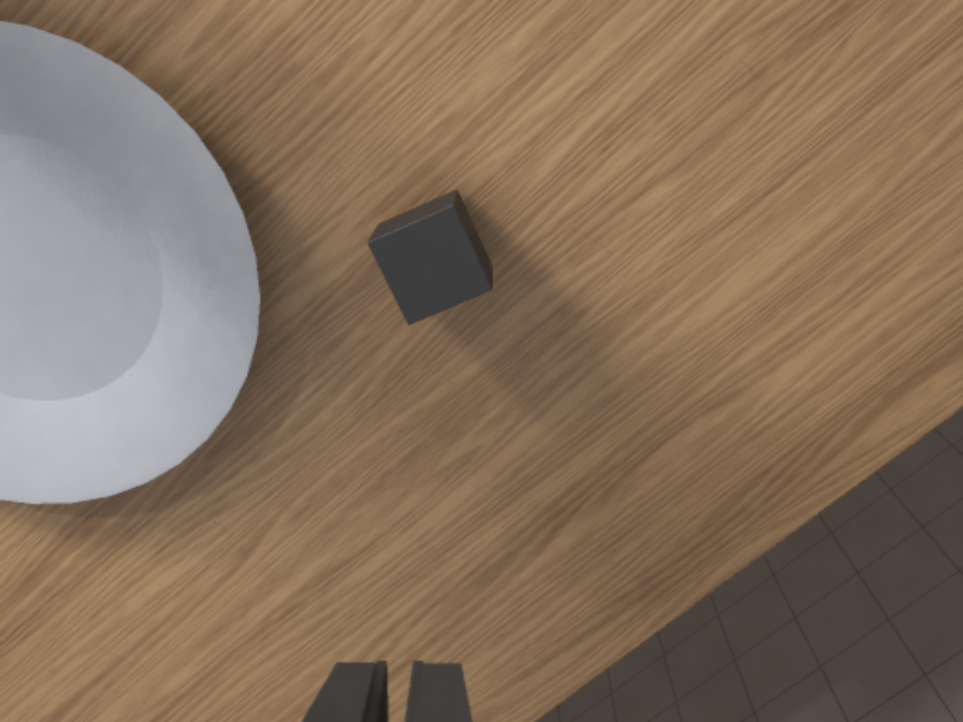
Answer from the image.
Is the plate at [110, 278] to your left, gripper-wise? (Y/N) Y
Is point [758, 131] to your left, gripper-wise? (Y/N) N
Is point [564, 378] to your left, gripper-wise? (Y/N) N
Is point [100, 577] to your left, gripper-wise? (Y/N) Y
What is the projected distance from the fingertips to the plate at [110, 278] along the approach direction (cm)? It's 27.3 cm.
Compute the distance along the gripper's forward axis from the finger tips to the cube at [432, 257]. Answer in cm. Still 24.3 cm.
